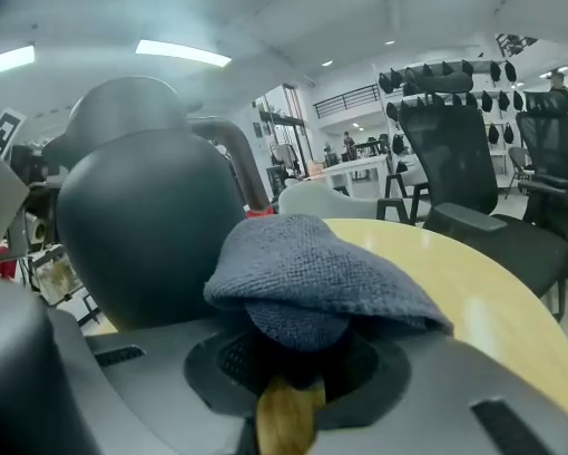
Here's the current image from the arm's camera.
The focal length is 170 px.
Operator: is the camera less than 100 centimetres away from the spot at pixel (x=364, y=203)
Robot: Yes.
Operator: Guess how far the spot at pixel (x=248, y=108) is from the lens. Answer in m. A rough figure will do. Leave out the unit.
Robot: 4.28
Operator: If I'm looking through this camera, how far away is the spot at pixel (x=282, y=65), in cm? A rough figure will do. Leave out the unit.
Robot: 240
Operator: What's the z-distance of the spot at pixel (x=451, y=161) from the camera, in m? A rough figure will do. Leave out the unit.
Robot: 0.50
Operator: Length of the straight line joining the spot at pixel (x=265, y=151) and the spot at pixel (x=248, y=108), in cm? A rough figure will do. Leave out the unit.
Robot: 136
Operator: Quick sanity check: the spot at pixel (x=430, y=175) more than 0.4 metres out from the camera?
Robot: Yes.
